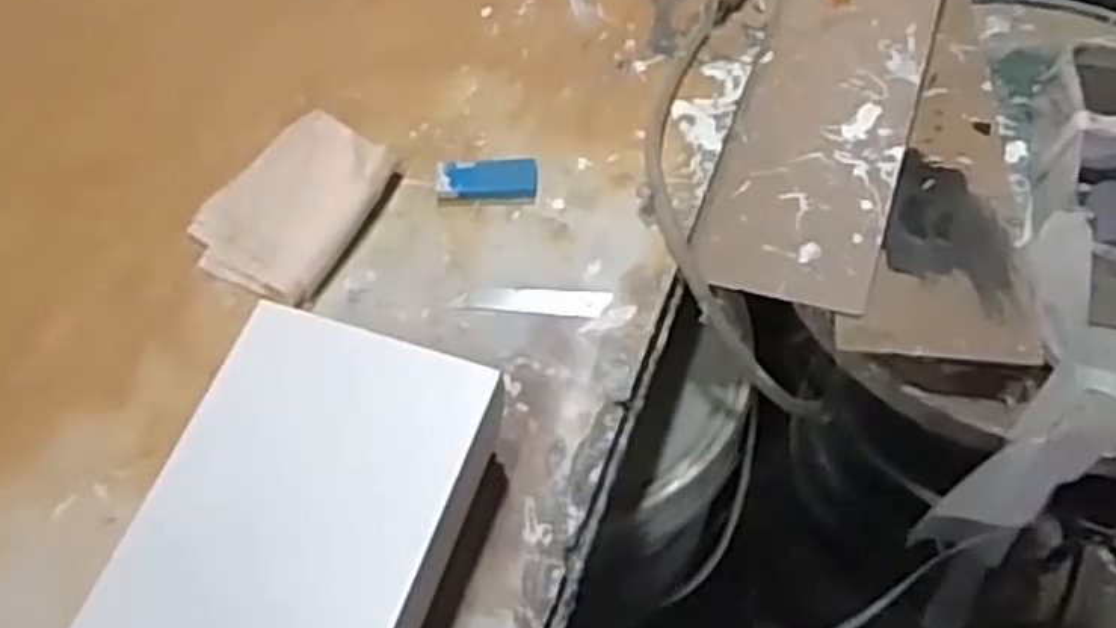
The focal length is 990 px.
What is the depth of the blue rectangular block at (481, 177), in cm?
69.4
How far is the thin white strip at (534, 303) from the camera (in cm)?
64.5
